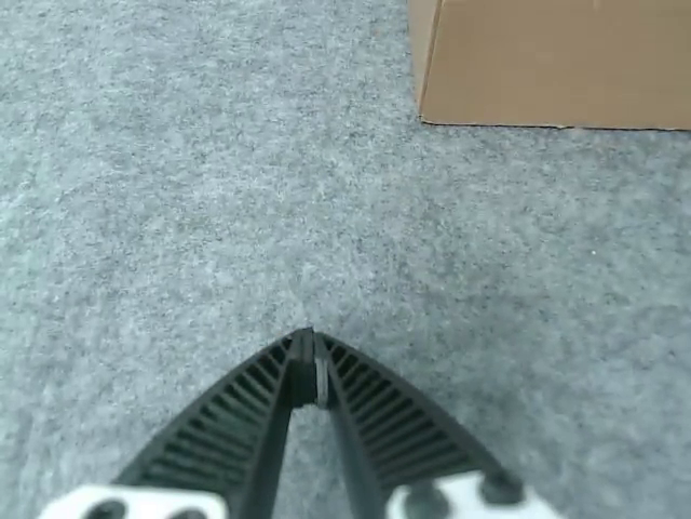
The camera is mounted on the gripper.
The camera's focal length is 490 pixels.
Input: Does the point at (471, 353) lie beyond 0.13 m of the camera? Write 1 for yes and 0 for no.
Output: 1
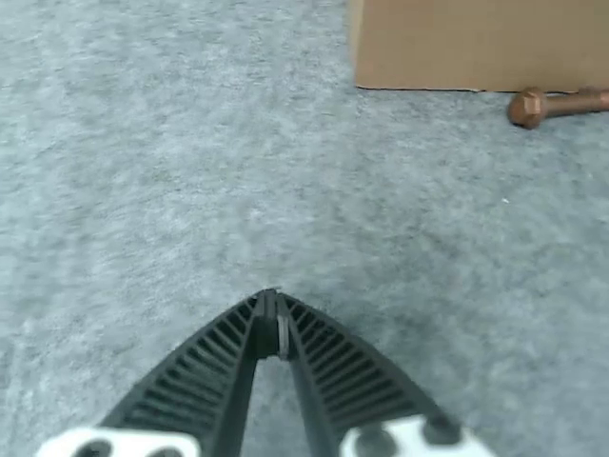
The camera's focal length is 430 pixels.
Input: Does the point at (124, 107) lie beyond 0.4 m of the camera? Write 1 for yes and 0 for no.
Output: 0
